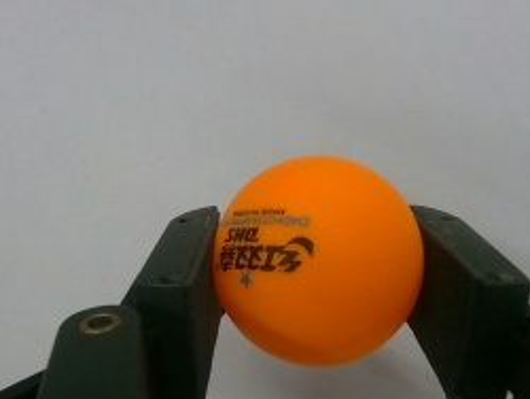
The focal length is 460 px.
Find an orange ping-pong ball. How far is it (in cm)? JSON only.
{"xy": [319, 249], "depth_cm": 7.6}
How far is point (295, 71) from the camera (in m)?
0.190
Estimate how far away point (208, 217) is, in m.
0.103
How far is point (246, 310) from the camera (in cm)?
8.1
